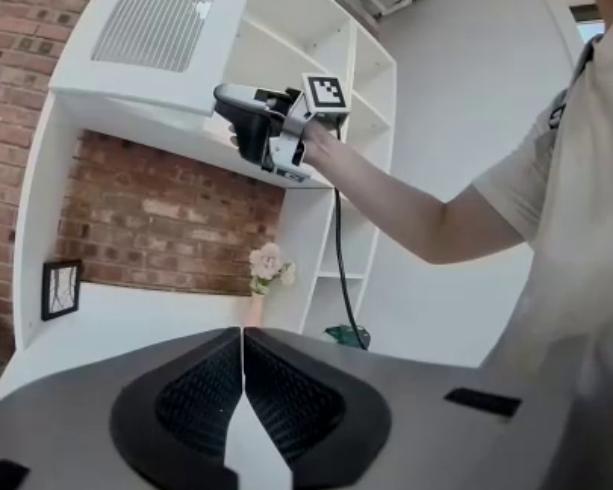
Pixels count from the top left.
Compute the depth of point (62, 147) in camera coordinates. 28.1 cm.
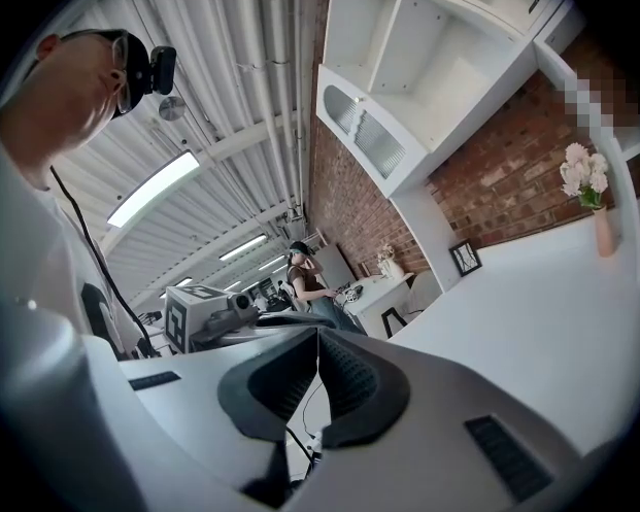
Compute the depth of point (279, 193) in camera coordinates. 310.0 cm.
